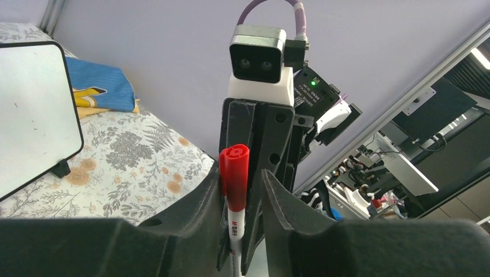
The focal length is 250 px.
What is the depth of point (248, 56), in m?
0.195
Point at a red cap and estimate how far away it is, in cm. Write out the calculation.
Location: (233, 156)
Edges: (221, 178), (247, 178)
Apparent size = 247 - 221 = 26 px
Real size ≈ 1.3 cm
Depth = focal length × real size / apparent size = 250 × 1.3 / 26 = 12.5 cm
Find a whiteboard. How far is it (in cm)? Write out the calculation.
Location: (41, 139)
Edges: (41, 42), (41, 174)
Apparent size = 174 - 42 = 132 px
Real size ≈ 21.5 cm
Depth = focal length × real size / apparent size = 250 × 21.5 / 132 = 40.7 cm
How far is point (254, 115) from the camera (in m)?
0.203
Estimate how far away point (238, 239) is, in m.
0.158
